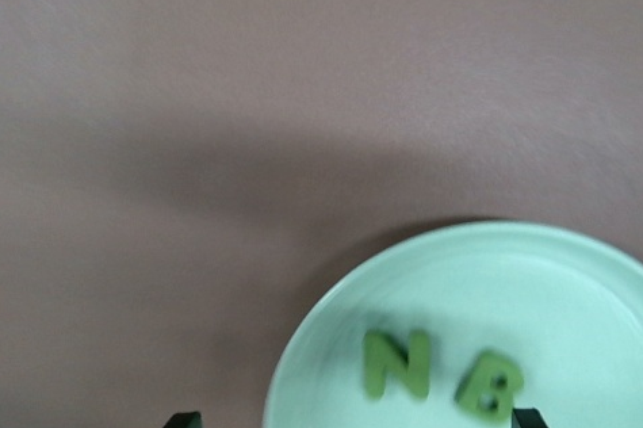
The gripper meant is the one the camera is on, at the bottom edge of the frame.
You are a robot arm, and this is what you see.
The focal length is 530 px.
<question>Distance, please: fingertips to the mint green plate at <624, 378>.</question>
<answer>Approximately 13.5 centimeters</answer>
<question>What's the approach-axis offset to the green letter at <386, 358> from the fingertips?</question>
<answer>Approximately 6.8 centimeters</answer>
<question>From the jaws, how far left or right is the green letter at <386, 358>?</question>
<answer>Right 0.9 centimeters</answer>
